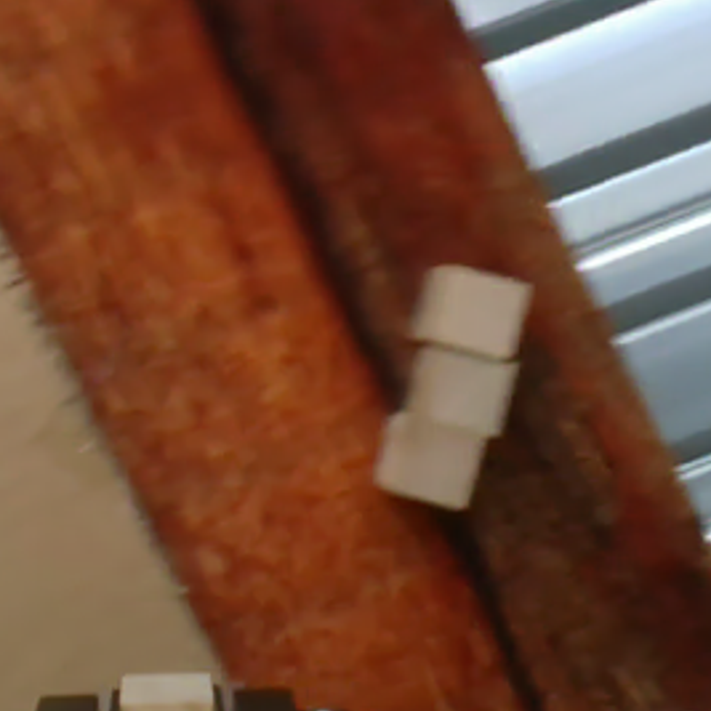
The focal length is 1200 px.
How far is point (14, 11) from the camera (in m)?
0.31
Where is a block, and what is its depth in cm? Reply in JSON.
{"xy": [472, 310], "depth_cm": 29.6}
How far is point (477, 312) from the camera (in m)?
0.30
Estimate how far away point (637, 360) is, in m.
0.32
